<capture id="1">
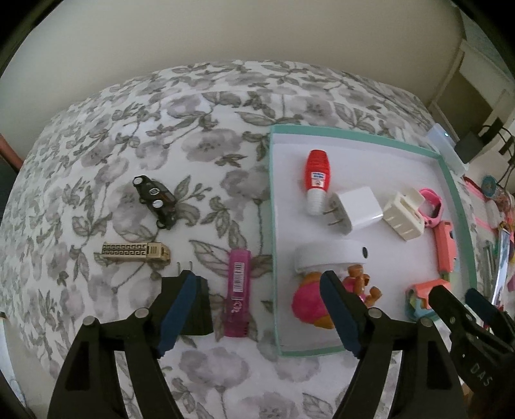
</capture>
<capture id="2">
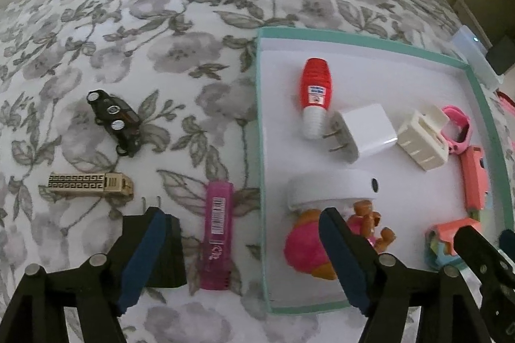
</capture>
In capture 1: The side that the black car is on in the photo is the left.
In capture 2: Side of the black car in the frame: left.
